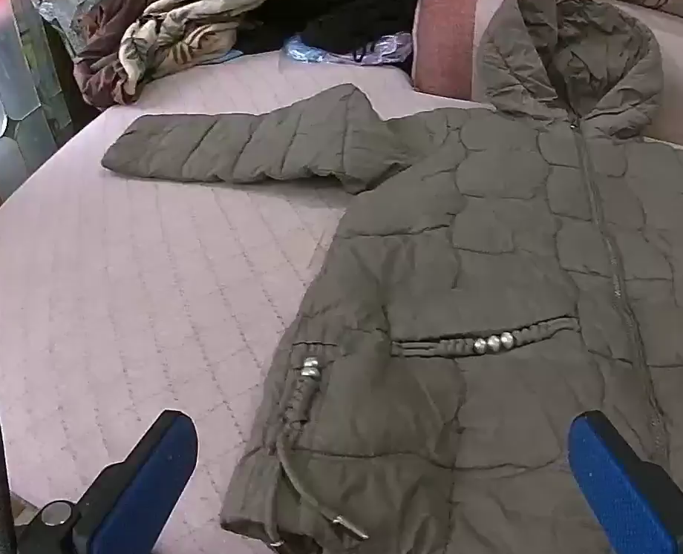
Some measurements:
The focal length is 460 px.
> From this vantage point, how far off is the pink quilted bed at 119,293? Give it in inches. Roughly is fine. Number only.
16
> Does the spot at 223,185 fall at a range of less than 8 inches from the camera? Return a boolean.
false
> Check: the large olive-grey quilted hooded jacket at 565,322 nearer than 7 inches to camera? Return a boolean.
false
> Compared with the spot at 276,417, is the spot at 70,209 farther from the camera? Return a boolean.
true
> what is distance of the spot at 214,148 to the camera
Give it in inches. Roughly is fine. Number only.
21
> nearer the camera? the spot at 313,160 or the spot at 609,10
spot at 313,160
> Find the real distance, not the image one, between the large olive-grey quilted hooded jacket at 565,322 and the pink quilted bed at 119,293. Give it in inches. Roughly is fine. Number only.
15
> Taking depth into account, what's the distance between the spot at 70,209 and the spot at 313,160? Give it in inches. Roughly is fine. Number only.
13
